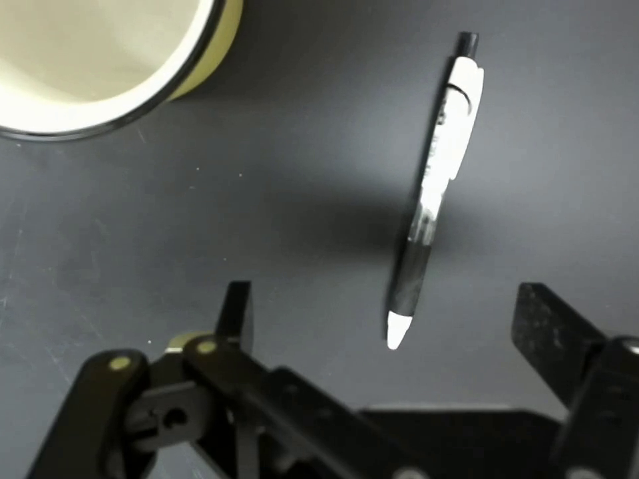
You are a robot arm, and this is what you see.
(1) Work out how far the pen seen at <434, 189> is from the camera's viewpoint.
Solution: 21.8 centimetres
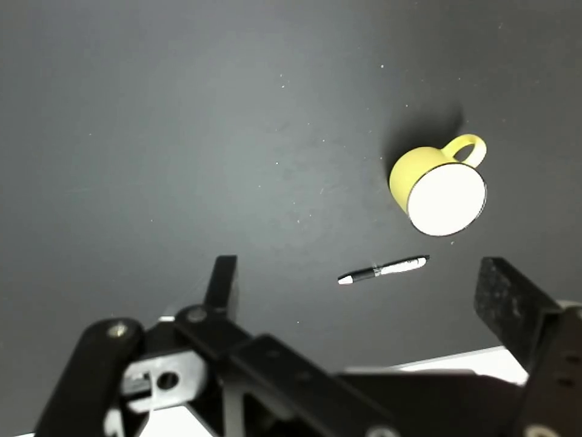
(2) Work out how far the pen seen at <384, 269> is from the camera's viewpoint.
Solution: 66.8 centimetres
